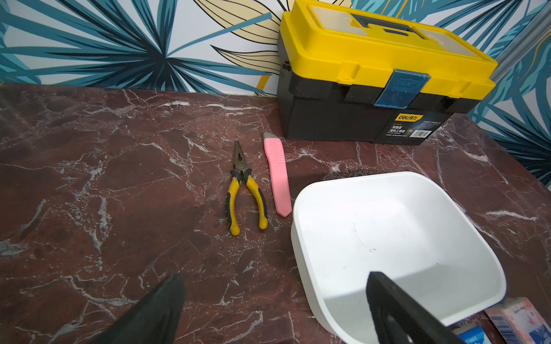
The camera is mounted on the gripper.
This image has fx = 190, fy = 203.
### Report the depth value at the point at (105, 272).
21.3 centimetres.

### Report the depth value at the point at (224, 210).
27.9 centimetres.

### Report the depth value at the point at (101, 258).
21.9 centimetres.

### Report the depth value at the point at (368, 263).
26.8 centimetres.

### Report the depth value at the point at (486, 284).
22.8 centimetres.

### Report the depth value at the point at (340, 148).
40.3 centimetres.

